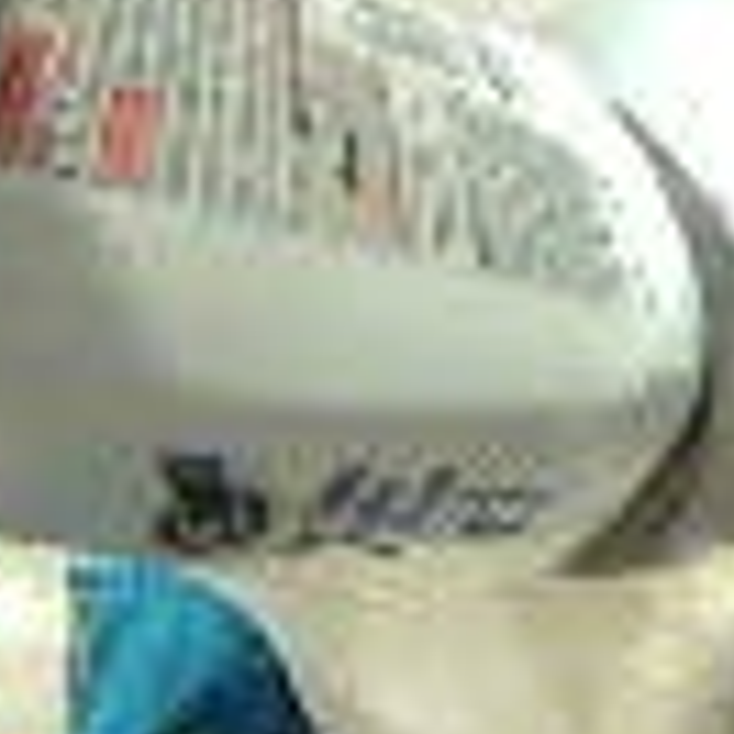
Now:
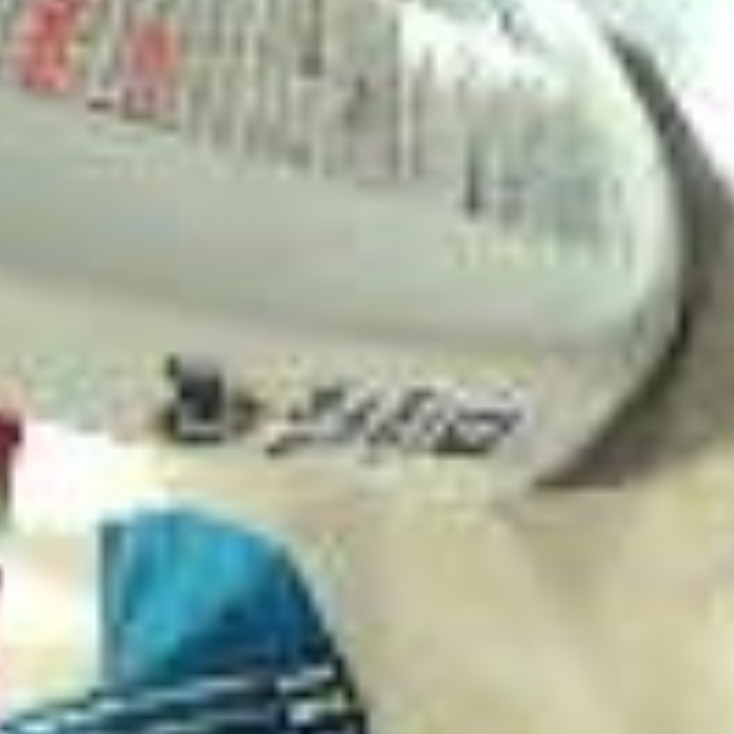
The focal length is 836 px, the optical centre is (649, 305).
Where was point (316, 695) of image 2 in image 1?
out of view
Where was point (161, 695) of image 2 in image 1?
out of view
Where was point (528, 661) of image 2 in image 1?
out of view
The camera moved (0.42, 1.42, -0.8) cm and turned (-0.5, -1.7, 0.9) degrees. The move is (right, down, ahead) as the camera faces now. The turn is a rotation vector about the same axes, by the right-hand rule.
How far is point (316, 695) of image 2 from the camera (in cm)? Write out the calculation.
Match in image 1: out of view, so can't triangulate
Estimated depth: about 15.6 cm
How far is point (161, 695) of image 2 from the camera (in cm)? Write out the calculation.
Match in image 1: out of view, so can't triangulate
Estimated depth: about 14.5 cm
